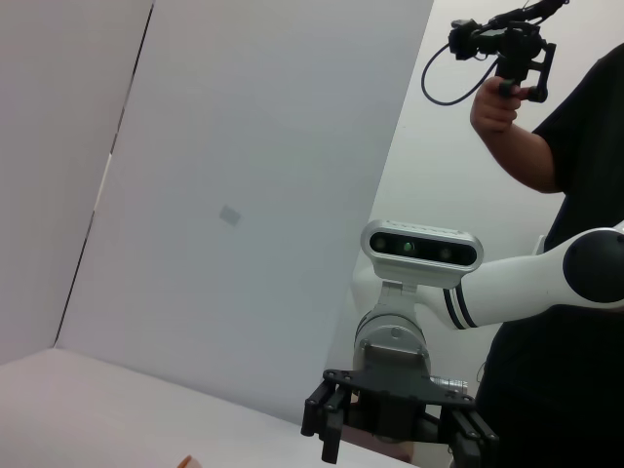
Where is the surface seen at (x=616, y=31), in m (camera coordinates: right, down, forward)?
(1.187, -0.784, 2.285)

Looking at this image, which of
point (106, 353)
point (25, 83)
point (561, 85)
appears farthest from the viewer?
point (561, 85)

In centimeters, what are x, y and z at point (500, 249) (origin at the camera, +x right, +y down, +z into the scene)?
(81.9, 5.2, 250.6)

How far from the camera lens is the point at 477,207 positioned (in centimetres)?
248.7

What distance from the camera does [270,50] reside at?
34.90 inches

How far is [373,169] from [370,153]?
0.023m

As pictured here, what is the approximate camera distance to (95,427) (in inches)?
26.88

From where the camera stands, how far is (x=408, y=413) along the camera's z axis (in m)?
0.385

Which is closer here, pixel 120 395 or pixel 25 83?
pixel 25 83

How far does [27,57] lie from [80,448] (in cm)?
42.3

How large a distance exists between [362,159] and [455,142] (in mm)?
1725

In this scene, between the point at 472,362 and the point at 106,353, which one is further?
the point at 472,362

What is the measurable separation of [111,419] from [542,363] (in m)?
0.603

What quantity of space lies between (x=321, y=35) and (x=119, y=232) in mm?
425

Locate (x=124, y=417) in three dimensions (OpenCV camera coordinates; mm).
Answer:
(-221, 221, 730)

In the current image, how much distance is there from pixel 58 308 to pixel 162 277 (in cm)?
16.0

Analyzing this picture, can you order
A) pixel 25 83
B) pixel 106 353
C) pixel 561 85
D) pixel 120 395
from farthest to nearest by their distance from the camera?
pixel 561 85 → pixel 106 353 → pixel 120 395 → pixel 25 83

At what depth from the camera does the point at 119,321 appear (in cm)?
91.6

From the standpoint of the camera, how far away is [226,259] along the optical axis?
2.948 feet

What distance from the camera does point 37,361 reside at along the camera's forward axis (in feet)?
2.750

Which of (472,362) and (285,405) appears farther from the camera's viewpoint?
(472,362)

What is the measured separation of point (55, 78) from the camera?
71.6 centimetres

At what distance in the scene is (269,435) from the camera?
0.806 meters
